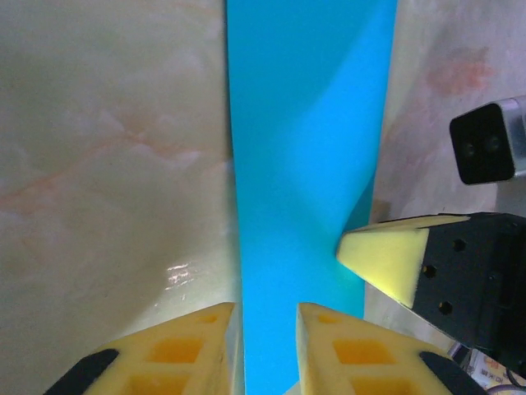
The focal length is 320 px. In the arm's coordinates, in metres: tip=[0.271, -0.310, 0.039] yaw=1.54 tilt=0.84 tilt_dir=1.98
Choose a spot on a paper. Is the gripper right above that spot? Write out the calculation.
Paper: pixel (308, 164)
Spot straight below the gripper: (214, 272)
Gap right in the picture: about 0.047 m
Gap up in the picture: about 0.035 m
Picture right, in the arm's axes = (cos(yaw), sin(yaw)) = (cos(1.54), sin(1.54)) = (0.031, 1.000)
Picture up, in the arm's axes = (-sin(yaw), cos(yaw)) = (-1.000, 0.031)
Move = gap right * picture right + gap up * picture up = 0.047 * (0.031, 1.000) + 0.035 * (-1.000, 0.031) = (-0.034, 0.048) m
Target = tip + move = (0.271, -0.310) + (-0.034, 0.048) = (0.237, -0.262) m
Distance to move = sqrt((-0.034)^2 + 0.048^2) = 0.059 m
Lined up (within 0.02 m)? 0.059 >= 0.02, so no
